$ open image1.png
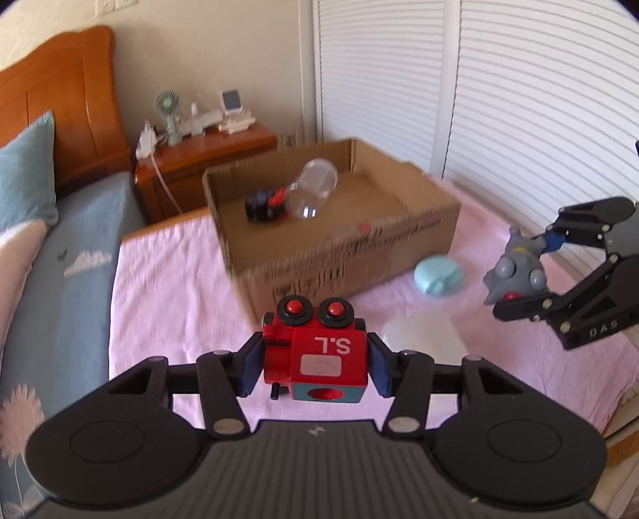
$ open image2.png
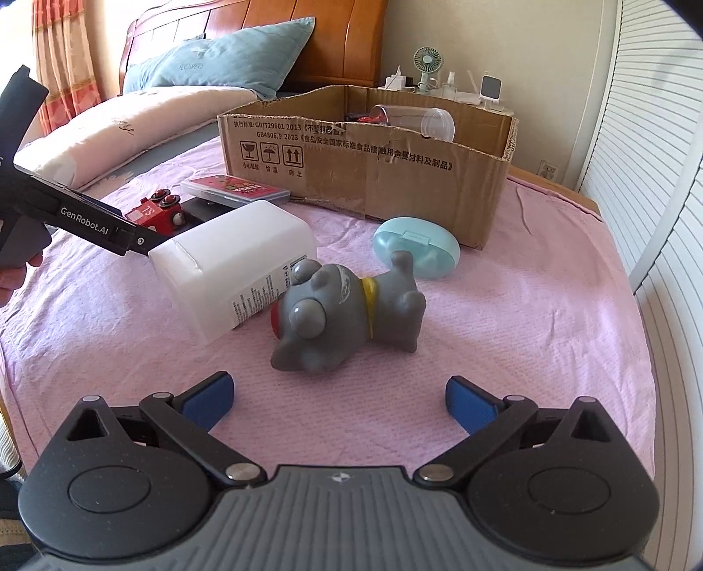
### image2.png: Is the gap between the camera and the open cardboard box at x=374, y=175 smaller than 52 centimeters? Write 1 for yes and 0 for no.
1

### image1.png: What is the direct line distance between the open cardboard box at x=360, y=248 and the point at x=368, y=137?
89.4 centimeters

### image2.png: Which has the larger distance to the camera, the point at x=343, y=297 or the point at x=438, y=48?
the point at x=438, y=48

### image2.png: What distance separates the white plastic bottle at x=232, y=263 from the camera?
15.7 centimeters

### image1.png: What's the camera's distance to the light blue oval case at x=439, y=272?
29.6 centimeters

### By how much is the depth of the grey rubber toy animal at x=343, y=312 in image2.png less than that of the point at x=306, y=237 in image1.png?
21.5 centimeters

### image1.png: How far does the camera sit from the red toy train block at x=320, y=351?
12.8 centimeters

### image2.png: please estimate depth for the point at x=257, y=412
14.1 centimeters

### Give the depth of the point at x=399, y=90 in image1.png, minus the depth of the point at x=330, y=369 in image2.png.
60.8 centimeters

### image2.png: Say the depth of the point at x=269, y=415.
14.1 centimeters

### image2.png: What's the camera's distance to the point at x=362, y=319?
14.6 centimeters

